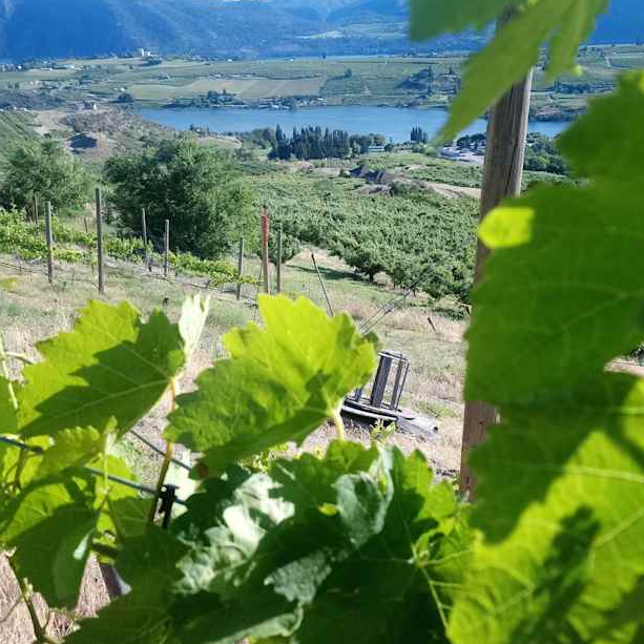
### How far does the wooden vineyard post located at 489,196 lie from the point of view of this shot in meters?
3.40 metres

